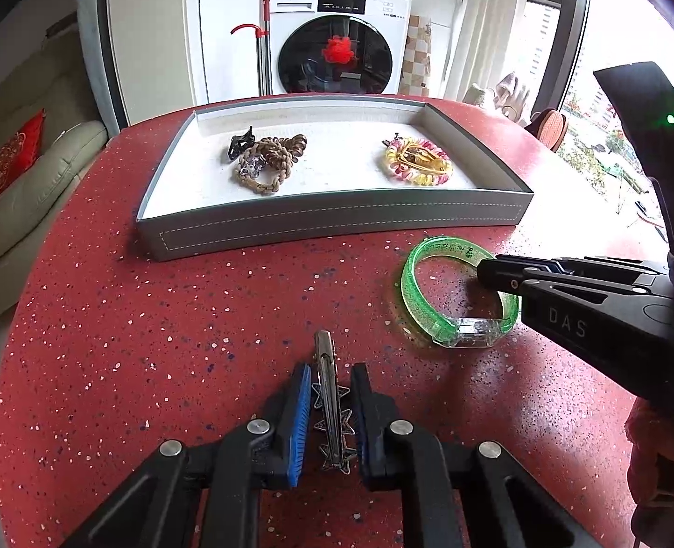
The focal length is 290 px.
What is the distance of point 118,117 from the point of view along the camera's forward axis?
68.2 centimetres

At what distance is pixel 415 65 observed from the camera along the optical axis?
109.4 cm

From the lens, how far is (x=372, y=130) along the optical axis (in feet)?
1.005

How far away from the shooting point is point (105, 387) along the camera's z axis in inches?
4.35

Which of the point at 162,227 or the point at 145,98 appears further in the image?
the point at 145,98

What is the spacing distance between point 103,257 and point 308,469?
207mm

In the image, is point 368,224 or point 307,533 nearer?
point 307,533

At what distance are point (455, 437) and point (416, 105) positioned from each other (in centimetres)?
36.5

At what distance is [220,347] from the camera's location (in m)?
0.134

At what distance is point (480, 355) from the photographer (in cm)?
13.9

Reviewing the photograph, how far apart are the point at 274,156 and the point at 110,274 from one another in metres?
0.158

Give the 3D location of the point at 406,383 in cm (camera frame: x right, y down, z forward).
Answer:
(3.4, 5.2, 12.8)

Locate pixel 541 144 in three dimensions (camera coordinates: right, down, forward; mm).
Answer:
(395, -262, 414)

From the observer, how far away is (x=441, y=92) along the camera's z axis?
4.172 ft

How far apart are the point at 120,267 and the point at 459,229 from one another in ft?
0.826

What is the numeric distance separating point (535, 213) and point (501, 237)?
8.4cm

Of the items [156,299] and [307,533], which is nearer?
[307,533]

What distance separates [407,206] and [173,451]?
17.5 cm

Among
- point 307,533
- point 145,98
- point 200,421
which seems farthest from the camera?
point 145,98

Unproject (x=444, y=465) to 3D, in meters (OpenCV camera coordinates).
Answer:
(0.028, 0.047, 0.057)

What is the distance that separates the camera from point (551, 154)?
38.6 centimetres

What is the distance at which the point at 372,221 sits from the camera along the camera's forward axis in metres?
0.183

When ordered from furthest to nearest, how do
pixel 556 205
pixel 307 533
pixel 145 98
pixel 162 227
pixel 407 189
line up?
pixel 145 98 > pixel 556 205 > pixel 407 189 > pixel 162 227 > pixel 307 533
